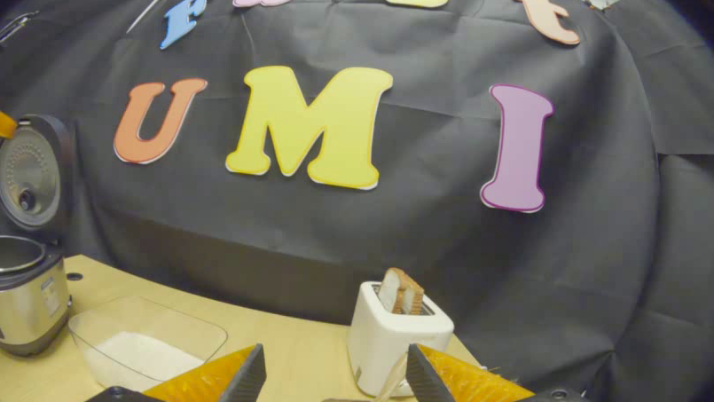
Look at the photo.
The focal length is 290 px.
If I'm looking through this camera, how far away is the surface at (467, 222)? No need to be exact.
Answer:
~23 inches.
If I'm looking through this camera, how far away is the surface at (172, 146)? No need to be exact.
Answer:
~26 inches.
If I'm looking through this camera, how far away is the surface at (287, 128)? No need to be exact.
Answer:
~25 inches.
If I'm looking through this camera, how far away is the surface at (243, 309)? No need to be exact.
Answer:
~25 inches.
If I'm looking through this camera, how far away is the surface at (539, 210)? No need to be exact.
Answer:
~22 inches.
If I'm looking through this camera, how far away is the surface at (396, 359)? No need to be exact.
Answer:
~13 inches.
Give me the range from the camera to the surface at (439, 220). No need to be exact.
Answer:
~23 inches.
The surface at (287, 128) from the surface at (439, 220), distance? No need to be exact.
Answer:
~16 inches.
